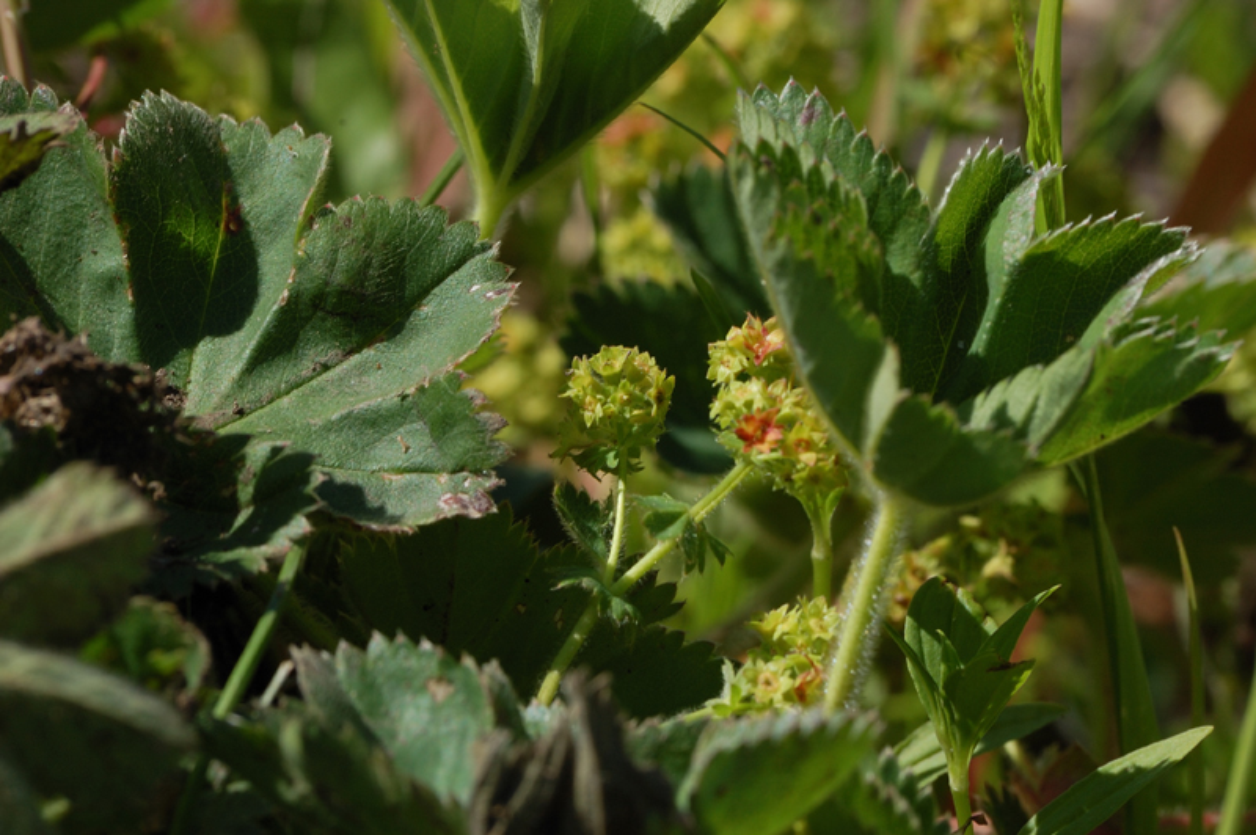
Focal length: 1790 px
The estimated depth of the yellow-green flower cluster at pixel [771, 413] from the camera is 13.0 cm.
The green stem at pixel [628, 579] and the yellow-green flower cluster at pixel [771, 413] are 1.6 cm apart.
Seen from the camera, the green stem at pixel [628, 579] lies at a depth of 13.0 cm.
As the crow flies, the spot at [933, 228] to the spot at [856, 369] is 2.1 cm.
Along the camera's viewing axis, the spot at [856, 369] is 11.8 cm out.
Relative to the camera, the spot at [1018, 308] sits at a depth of 13.2 cm.
